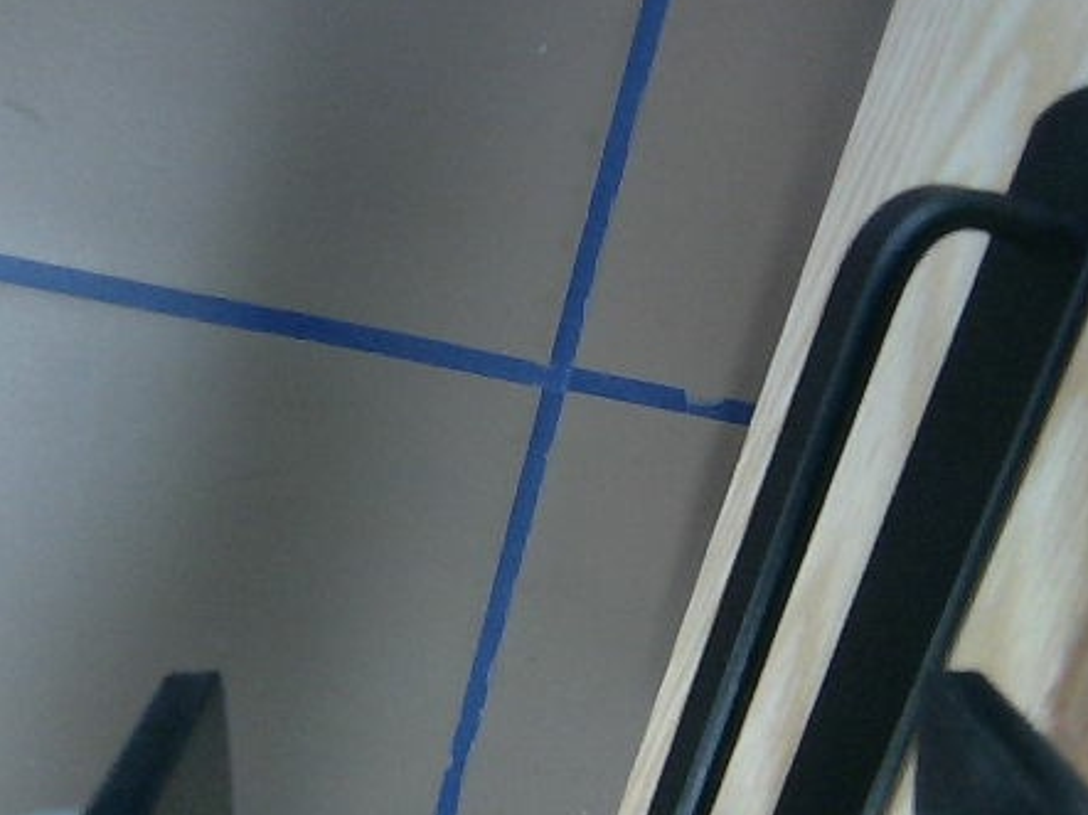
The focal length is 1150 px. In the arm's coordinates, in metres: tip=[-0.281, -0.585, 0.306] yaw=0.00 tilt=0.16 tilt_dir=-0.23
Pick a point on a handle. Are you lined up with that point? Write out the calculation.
Handle: at (1054, 225)
Where the gripper would land: (415, 339)
Gap right in the image ≈ 0.110 m
Gap up in the image ≈ 0.056 m
Image right, in the arm's axes = (cos(yaw), sin(yaw)) = (cos(0.00), sin(0.00)) = (1.000, 0.000)
Image up, in the arm's axes = (-sin(yaw), cos(yaw)) = (0.000, 1.000)
Move = gap right × image right + gap up × image up = 0.110 × (1.000, 0.000) + 0.056 × (0.000, 1.000) = (0.110, 0.056) m
Goal = tip + move = (-0.281, -0.585) + (0.110, 0.056) = (-0.171, -0.529) m
Distance to move = √(0.110² + 0.056²) = 0.123 m
Lined up (within 0.02 m)? 0.123 ≥ 0.02, so no
